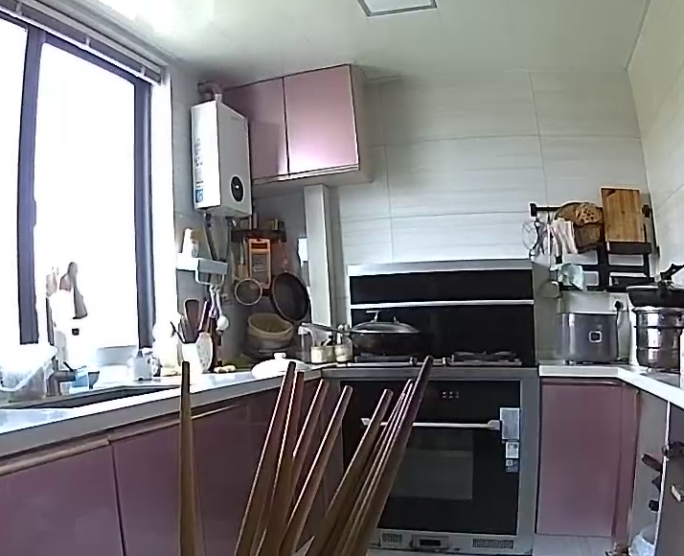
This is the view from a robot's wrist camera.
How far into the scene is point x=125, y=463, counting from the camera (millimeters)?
roughly 1184 mm
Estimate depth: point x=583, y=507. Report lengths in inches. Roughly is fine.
roughly 83 in
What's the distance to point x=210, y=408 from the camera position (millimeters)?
roughly 1592 mm
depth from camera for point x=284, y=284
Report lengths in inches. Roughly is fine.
roughly 120 in
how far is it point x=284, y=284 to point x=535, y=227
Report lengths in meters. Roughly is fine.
roughly 1.30 m
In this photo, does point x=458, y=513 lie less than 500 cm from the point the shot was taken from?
yes
